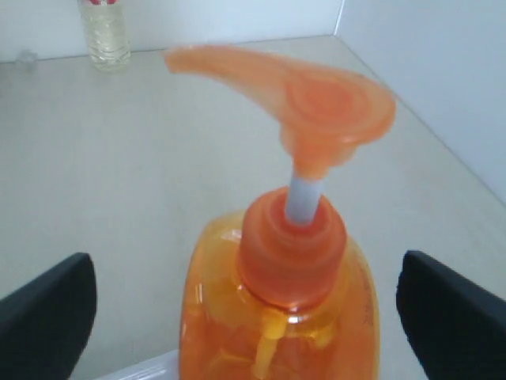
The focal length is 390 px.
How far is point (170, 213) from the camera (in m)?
0.43
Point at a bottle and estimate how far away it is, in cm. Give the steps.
Position in the image: (103, 16)
Edges: (86, 37), (125, 30)
Size in the image = sqrt((125 - 86)**2 + (37 - 30)**2) = 40 px
Actual size ~ 5.7 cm
Distance from the camera = focal length * actual size / size in the image = 390 * 5.7 / 40 = 55.6 cm
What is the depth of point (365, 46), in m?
0.70
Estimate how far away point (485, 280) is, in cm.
41.0
